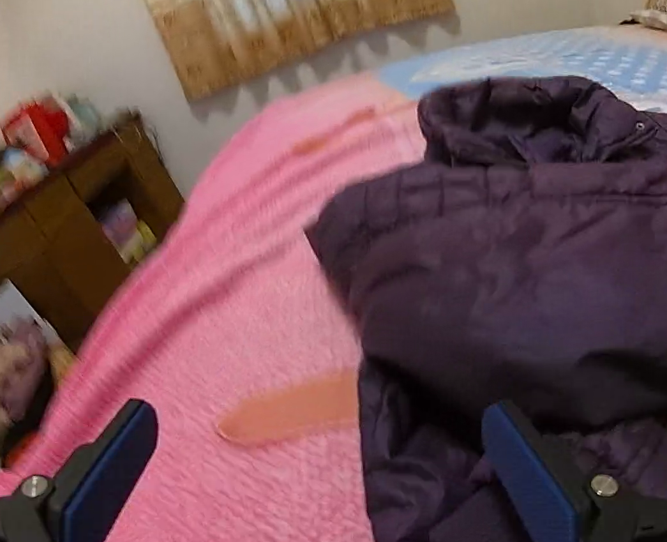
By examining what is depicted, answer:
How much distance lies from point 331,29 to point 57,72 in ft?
5.082

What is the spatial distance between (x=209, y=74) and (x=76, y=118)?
75.6 cm

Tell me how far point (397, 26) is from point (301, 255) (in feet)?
5.955

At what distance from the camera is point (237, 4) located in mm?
1521

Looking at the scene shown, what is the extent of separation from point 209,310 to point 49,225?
1194 millimetres

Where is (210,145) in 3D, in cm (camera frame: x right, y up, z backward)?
(-65.6, 68.5, -196.8)

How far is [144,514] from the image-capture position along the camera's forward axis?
0.549 feet

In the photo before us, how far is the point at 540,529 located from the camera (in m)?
0.065

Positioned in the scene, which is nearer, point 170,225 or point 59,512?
point 59,512

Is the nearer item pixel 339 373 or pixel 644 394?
pixel 644 394

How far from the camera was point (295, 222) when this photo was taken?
1.204 ft

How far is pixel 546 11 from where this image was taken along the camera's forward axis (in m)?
1.514

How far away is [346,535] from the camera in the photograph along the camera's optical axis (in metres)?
0.133

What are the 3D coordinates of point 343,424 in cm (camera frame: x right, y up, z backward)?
(0.5, -7.4, -18.0)

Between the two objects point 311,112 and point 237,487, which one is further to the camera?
point 311,112

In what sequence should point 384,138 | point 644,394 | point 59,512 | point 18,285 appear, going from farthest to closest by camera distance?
point 18,285, point 384,138, point 644,394, point 59,512

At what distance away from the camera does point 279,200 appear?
423mm

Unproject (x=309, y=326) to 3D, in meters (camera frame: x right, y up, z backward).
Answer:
(-0.015, -0.035, -0.246)

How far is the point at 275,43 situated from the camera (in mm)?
1644

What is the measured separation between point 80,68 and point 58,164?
88.5cm

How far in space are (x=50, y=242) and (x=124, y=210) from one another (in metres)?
0.577

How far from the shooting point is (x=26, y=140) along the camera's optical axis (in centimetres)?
135.6

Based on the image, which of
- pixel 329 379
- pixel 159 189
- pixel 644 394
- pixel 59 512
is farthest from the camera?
pixel 159 189
